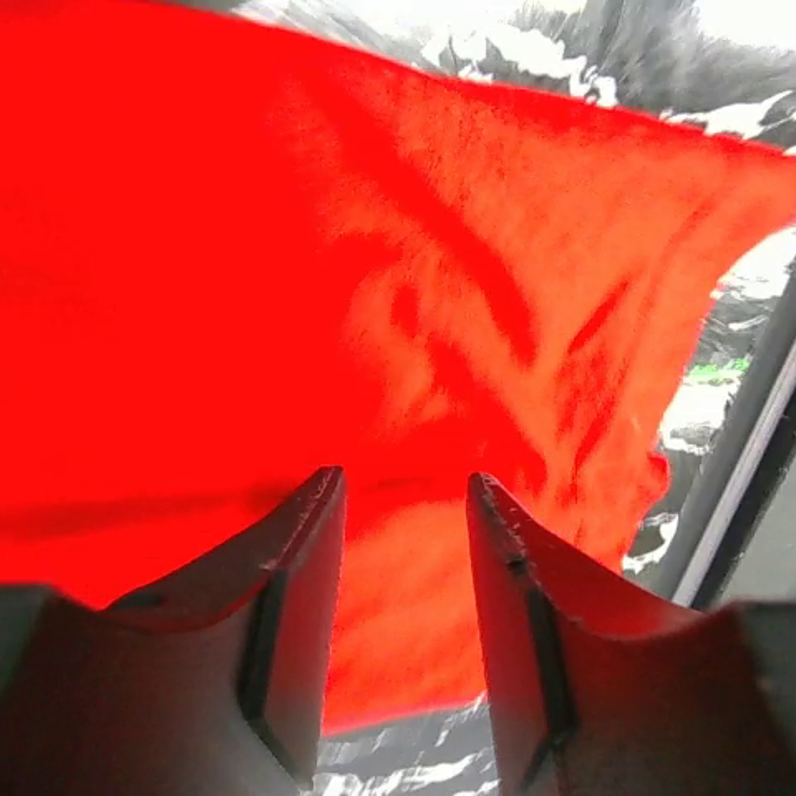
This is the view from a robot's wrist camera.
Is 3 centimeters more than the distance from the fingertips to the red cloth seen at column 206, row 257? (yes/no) No.
